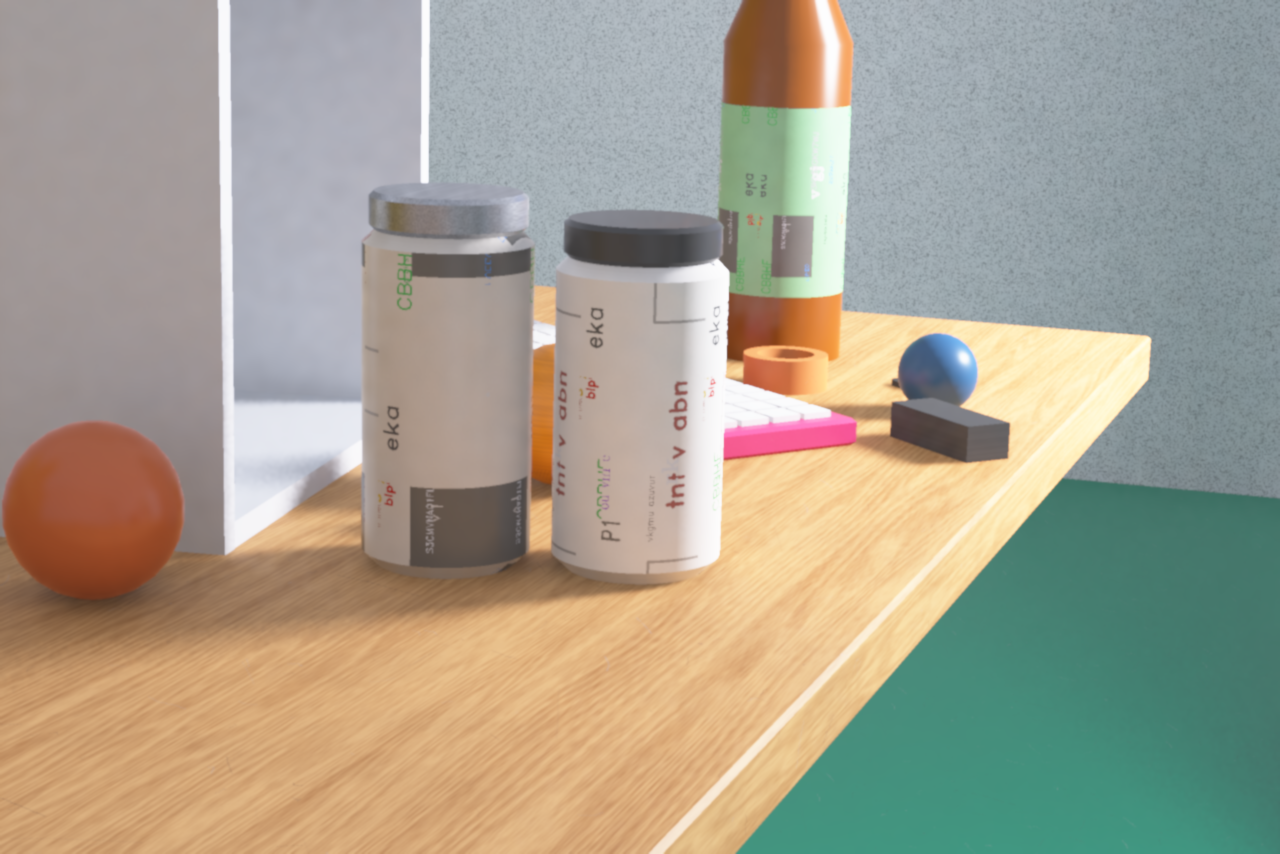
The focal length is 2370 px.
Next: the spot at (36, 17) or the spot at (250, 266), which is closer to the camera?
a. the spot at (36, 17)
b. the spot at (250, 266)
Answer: a.
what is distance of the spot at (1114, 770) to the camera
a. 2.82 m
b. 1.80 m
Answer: a.
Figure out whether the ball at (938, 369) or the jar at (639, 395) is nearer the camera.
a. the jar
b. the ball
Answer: a.
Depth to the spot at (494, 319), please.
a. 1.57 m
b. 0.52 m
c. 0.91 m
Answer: c.
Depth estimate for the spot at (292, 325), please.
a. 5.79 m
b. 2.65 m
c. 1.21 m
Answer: c.
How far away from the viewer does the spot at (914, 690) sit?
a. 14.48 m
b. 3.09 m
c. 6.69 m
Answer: b.
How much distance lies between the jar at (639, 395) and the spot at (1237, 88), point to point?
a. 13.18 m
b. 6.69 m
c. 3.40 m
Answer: c.
